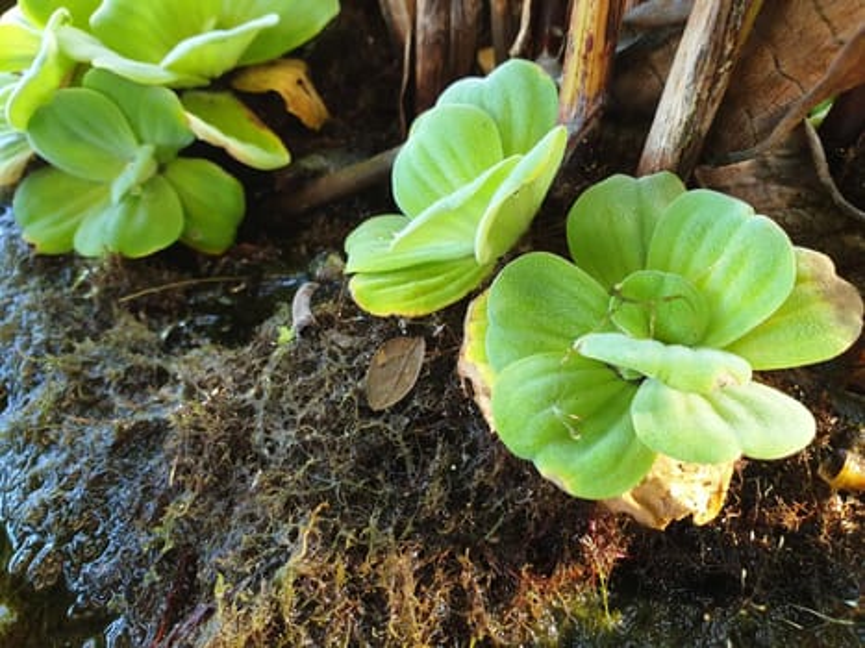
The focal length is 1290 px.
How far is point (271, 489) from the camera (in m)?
0.449
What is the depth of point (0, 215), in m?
0.571
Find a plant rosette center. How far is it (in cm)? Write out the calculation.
Position in the image: (654, 337)
Edges: (480, 382), (851, 286)
Size in pixels = √((851 - 480)² + (382 - 286)²) = 383 px
Real size ≈ 11.7 cm
Distance = focal length · real size / size in pixels = 1290 · 11.7 / 383 = 39.4 cm
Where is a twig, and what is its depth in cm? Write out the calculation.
Position in the image: (341, 182)
Edges: (282, 210), (399, 150)
Size in pixels = √((399 - 282)² + (210 - 150)²) = 131 px
Real size ≈ 5.5 cm
Distance = focal length · real size / size in pixels = 1290 · 5.5 / 131 = 54.2 cm
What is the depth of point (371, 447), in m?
0.449
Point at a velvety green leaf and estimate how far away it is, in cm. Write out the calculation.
Position in the image: (721, 423)
Edges: (632, 417), (814, 428)
Size in pixels = √((814 - 632)² + (428 - 417)²) = 182 px
Real size ≈ 5.2 cm
Distance = focal length · real size / size in pixels = 1290 · 5.2 / 182 = 36.9 cm
